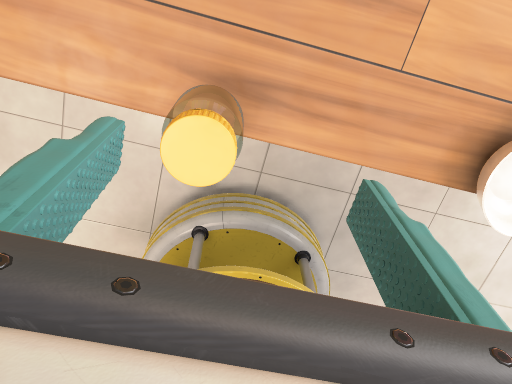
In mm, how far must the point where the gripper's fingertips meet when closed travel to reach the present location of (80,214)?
75

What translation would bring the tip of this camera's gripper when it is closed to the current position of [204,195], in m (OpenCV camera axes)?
(-0.158, 0.020, 1.081)

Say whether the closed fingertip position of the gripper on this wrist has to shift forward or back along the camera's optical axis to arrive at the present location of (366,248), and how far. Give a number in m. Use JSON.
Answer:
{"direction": "back", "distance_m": 0.020}

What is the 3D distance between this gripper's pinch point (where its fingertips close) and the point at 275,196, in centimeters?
109.1

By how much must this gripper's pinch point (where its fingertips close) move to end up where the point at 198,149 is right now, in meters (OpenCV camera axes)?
(-0.040, -0.025, 0.131)

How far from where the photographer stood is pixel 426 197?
1289 millimetres

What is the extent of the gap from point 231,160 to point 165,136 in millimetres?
55

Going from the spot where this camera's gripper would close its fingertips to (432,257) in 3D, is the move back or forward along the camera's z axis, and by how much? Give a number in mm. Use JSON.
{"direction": "back", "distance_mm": 56}

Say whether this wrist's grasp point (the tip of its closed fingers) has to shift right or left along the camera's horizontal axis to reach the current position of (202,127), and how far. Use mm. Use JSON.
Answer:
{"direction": "left", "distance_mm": 35}

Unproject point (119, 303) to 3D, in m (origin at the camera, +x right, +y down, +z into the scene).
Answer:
(-0.022, 0.018, 0.063)

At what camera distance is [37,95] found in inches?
44.06

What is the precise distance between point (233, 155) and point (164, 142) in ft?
0.181

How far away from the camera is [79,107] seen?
3.729 feet

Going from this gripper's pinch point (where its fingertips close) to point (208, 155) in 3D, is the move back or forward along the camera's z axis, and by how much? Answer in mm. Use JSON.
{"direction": "forward", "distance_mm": 133}

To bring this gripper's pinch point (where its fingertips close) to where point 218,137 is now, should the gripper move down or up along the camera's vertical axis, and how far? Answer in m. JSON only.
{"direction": "up", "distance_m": 0.034}

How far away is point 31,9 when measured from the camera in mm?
361

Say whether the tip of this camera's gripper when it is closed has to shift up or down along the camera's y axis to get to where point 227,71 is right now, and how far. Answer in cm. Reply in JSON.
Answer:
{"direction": "up", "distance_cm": 11.0}

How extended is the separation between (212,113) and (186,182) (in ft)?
0.198

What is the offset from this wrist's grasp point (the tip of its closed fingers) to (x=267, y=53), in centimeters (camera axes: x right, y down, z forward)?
(1.7, -12.5, 19.7)

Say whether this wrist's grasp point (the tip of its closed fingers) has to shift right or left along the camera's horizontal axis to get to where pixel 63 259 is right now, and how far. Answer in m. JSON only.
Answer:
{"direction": "left", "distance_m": 0.027}
